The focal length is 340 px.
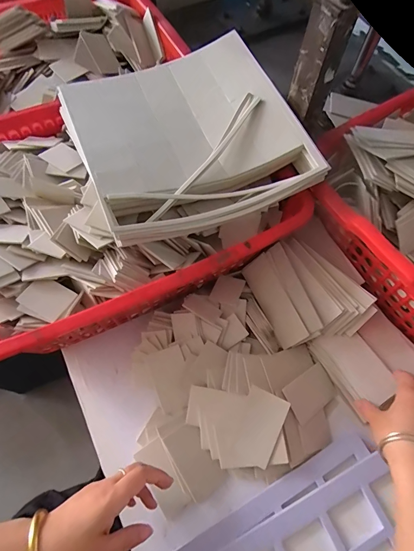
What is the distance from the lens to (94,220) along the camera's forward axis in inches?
16.28

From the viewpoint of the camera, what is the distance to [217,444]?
1.464ft

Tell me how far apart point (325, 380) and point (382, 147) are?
0.340 meters

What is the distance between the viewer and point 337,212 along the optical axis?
1.440ft

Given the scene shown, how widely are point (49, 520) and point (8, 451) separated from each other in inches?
38.79

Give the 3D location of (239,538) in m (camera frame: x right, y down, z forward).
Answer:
(0.039, 0.317, 0.404)

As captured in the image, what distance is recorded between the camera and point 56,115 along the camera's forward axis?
517mm

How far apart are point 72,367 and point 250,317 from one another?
0.902 ft

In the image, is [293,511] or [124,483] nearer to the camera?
[124,483]

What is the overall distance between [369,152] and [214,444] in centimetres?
45.0

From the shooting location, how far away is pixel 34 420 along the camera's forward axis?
114.1cm

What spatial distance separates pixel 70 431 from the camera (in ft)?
3.820

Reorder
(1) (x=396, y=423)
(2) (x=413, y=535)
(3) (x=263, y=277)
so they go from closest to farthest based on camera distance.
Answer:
(2) (x=413, y=535), (1) (x=396, y=423), (3) (x=263, y=277)

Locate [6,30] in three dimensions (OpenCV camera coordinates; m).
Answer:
(-0.380, -0.466, 0.635)

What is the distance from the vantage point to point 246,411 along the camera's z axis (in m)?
0.440

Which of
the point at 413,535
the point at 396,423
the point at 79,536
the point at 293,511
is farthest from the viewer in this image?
the point at 293,511

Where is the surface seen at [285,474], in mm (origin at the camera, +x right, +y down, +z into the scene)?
(103, 262, 440)

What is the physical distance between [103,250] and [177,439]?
0.894 ft

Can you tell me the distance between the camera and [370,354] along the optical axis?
1.557 feet

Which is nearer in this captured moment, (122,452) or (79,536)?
(79,536)

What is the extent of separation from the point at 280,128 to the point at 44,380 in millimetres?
1120

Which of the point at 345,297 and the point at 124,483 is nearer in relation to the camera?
the point at 124,483

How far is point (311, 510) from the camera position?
41.6cm
